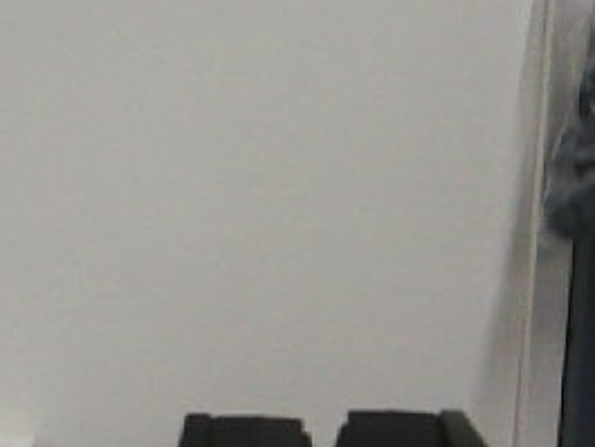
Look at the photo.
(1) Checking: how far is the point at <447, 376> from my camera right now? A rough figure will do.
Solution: Approximately 0.73 m.
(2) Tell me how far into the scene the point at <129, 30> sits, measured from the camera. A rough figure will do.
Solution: That's 0.68 m.
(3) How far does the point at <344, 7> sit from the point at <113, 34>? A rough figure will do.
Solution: They're about 0.14 m apart.
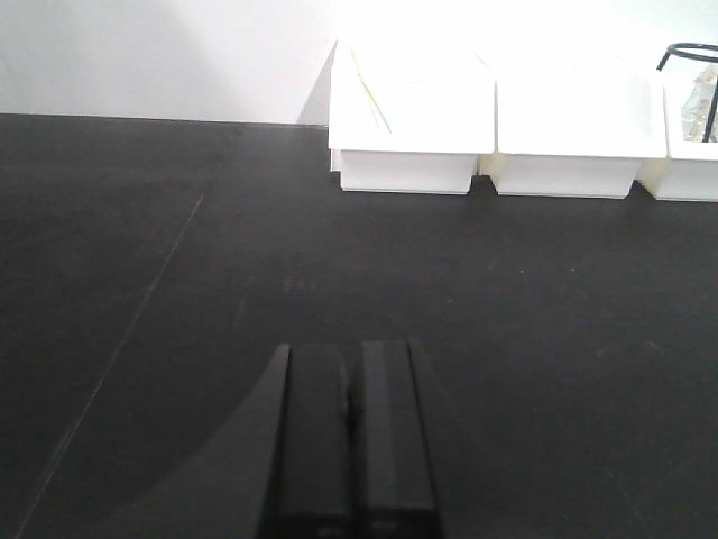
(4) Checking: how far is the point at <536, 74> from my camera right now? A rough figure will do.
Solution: Approximately 0.69 m.
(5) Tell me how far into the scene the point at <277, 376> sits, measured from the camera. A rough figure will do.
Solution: That's 0.10 m.
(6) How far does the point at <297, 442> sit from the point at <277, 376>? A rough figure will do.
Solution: They're about 0.02 m apart.
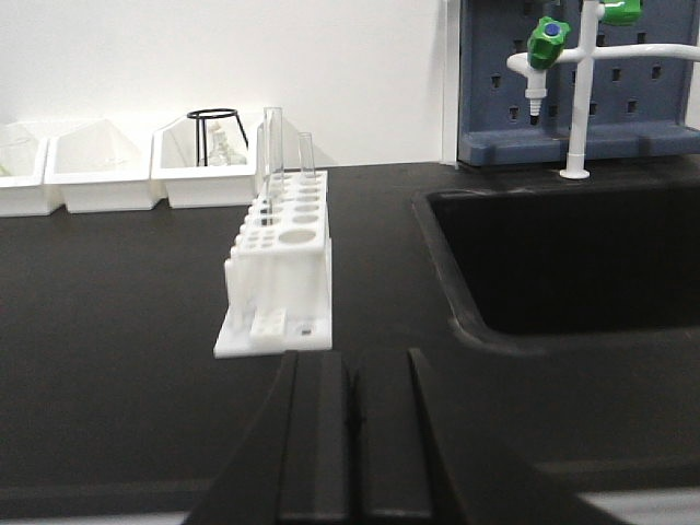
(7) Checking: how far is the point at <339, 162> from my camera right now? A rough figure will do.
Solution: Approximately 1.04 m.
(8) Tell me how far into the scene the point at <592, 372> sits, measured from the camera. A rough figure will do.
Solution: That's 0.42 m.
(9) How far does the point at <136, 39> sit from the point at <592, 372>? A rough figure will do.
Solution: They're about 0.90 m apart.
